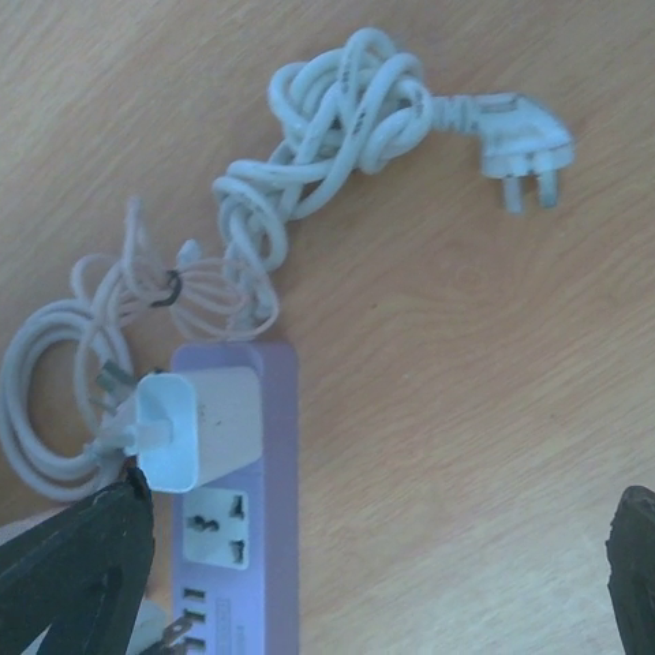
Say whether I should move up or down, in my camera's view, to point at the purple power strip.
Down.

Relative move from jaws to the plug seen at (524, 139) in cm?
Right: 5.2 cm, up: 4.7 cm, forward: 13.4 cm.

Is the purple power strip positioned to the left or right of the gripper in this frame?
Left.

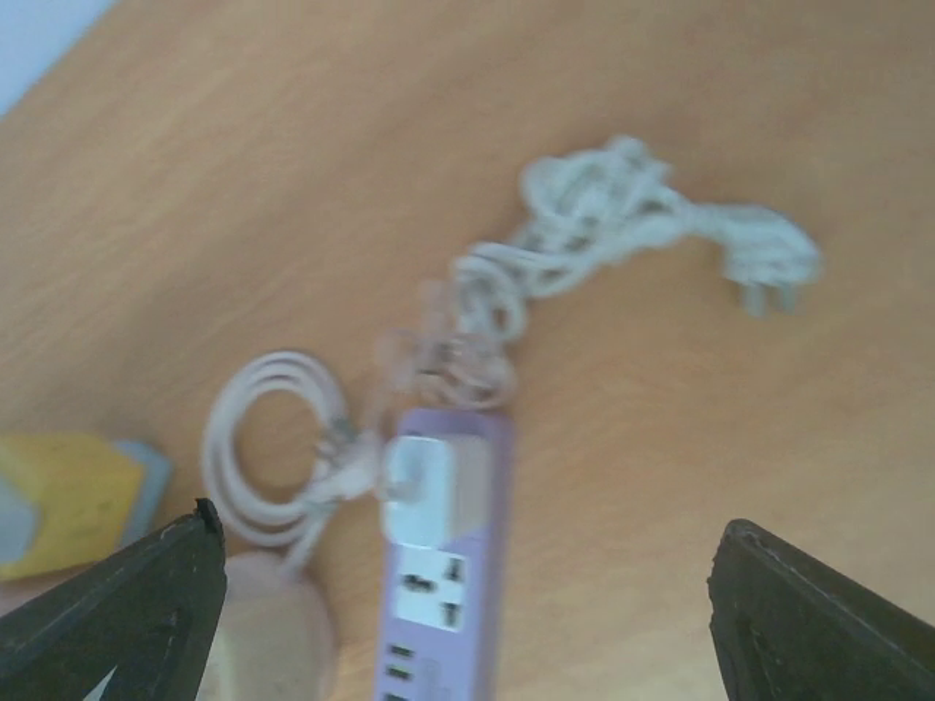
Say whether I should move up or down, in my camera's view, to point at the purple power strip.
Down.

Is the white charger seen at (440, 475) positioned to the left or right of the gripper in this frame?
Left.

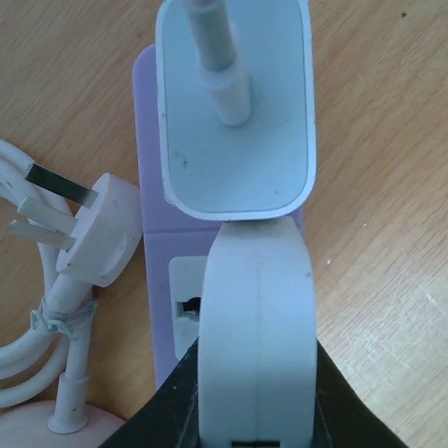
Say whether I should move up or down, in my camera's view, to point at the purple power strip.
Up.

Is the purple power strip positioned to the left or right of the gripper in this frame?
Left.

